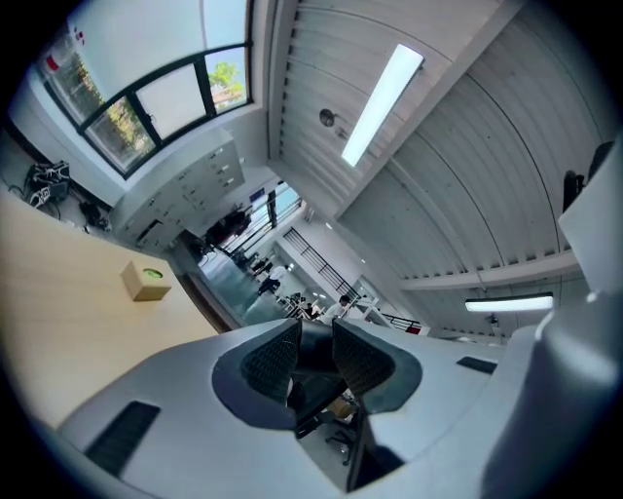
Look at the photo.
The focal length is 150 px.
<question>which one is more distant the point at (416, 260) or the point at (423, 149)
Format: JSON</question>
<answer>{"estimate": "point at (416, 260)"}</answer>
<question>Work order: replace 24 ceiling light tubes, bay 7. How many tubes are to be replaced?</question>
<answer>24 tubes</answer>
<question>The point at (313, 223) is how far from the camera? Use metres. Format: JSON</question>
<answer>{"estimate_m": 5.3}</answer>
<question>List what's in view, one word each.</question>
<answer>Gripper, box, table, windows, cabinets, lights, ceiling, people</answer>
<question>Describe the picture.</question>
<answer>A tilted fisheye view from a gripper shows a light wooden surface with a small box on it, in a large room with windows, cabinets, ceiling lights and people in the background.</answer>
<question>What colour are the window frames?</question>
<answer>Black or dark grey</answer>
